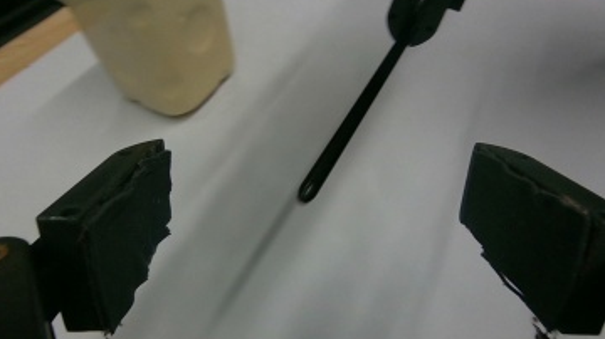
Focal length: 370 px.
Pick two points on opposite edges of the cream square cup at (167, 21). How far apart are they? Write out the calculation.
Actual size ≈ 9.5 cm
Endpoints: (87, 39), (221, 10)
Size in the image = sqrt((221 - 87)^2 + (39 - 10)^2) = 137 px
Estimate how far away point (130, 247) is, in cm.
7.6
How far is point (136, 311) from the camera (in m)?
0.20
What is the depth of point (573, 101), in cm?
27.0
